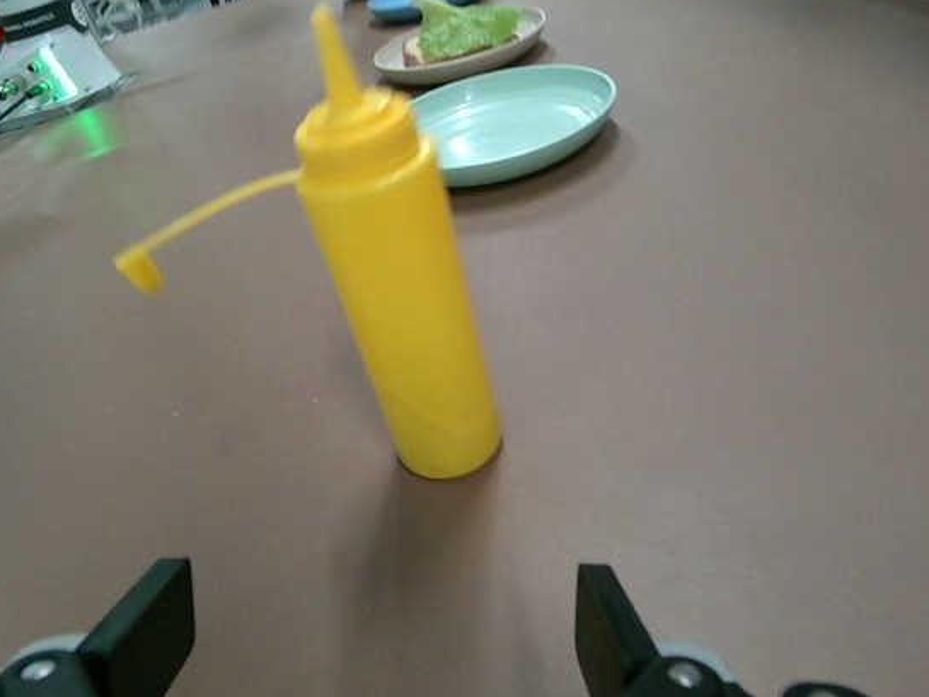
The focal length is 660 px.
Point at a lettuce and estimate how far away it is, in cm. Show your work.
Location: (454, 31)
Edge pixels: (421, 30), (518, 14)
Apparent size = sqrt((518 - 421)^2 + (30 - 14)^2) = 98 px
Actual size: about 10.8 cm
Distance from the camera = focal length * actual size / apparent size = 660 * 10.8 / 98 = 72.7 cm
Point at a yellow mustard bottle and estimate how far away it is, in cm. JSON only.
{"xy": [370, 184], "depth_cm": 19.6}
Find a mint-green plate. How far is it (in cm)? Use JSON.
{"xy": [503, 125], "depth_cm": 55.0}
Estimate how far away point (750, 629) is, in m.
0.199
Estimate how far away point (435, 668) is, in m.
0.214
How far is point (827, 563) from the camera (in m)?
0.209
